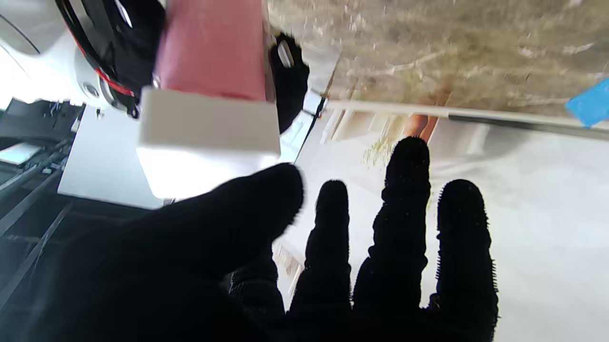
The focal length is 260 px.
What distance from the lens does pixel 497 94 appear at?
442mm

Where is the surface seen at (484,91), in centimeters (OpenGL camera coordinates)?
(30.7, 14.6, -45.1)

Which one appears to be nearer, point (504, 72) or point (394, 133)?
point (504, 72)

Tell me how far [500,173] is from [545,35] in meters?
0.353

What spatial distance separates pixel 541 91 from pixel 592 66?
96 mm

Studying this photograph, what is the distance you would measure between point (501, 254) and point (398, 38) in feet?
1.500

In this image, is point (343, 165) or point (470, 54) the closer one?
point (470, 54)

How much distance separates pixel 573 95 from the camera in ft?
1.171

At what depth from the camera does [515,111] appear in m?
0.478

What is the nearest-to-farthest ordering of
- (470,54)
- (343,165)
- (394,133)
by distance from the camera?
(470,54) → (394,133) → (343,165)

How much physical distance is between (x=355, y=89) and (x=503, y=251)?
523mm

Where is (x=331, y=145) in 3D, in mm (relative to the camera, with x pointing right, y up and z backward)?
(99, 125, -1081)

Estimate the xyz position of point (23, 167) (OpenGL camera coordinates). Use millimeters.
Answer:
(-3723, 95, -3329)

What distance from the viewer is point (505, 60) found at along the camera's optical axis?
1.136 ft

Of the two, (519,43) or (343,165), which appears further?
(343,165)

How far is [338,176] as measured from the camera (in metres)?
0.994

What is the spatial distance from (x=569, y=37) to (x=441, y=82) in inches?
8.69

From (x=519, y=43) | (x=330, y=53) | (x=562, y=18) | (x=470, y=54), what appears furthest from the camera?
(x=330, y=53)

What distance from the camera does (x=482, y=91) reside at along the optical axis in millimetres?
456

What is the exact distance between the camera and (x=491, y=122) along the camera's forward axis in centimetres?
59.5

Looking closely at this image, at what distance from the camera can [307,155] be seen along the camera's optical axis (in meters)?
1.217

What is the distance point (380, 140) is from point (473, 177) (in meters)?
0.321

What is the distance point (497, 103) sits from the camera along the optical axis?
1.553ft
